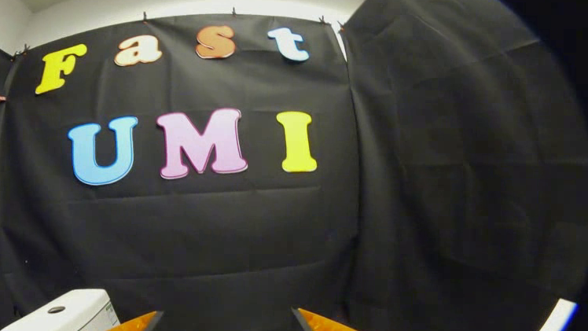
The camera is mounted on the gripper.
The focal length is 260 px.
depth from camera for point (x=197, y=90)
(a) 58.7 cm
(b) 111.4 cm
(b) 111.4 cm
How far does the camera sit from point (x=79, y=239)?
(a) 198.1 cm
(b) 332.9 cm
(c) 70.1 cm
(d) 117.9 cm
(c) 70.1 cm
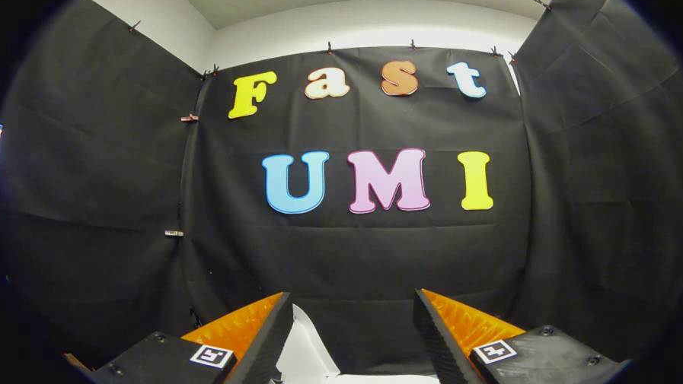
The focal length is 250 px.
depth from camera for point (x=480, y=264)
(a) 54.2 cm
(b) 29.7 cm
(c) 98.8 cm
(c) 98.8 cm
How far does the camera sit from point (x=428, y=121)?
(a) 120.6 cm
(b) 230.0 cm
(a) 120.6 cm
